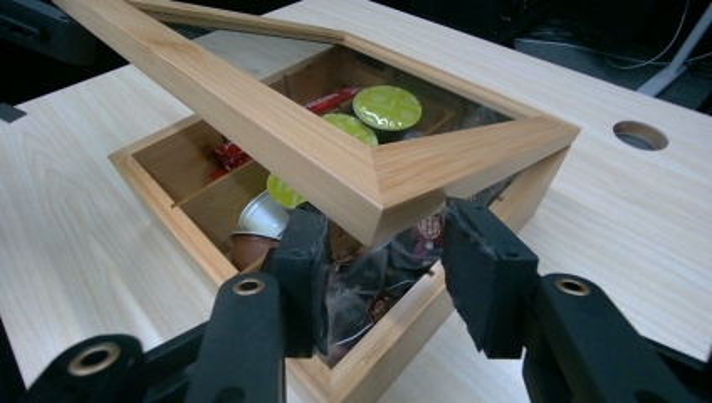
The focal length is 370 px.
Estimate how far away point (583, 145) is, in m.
0.365
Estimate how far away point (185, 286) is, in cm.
26.7
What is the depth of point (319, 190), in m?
0.091
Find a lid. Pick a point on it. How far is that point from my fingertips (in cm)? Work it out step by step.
Where the fingertips would meet: pixel (384, 222), depth ≈ 11.2 cm
Lid: pixel (387, 106), depth ≈ 28.2 cm
Ahead = object depth - fingertip depth = 28.2 - 11.2 = 17.0 cm
Right of the fingertips ≈ 1.6 cm
Down from the fingertips ≈ -8.0 cm
Total distance = √(ahead² + right² + down²) = √(17.0² + 1.6² + (-8.0)²) = 18.9 cm
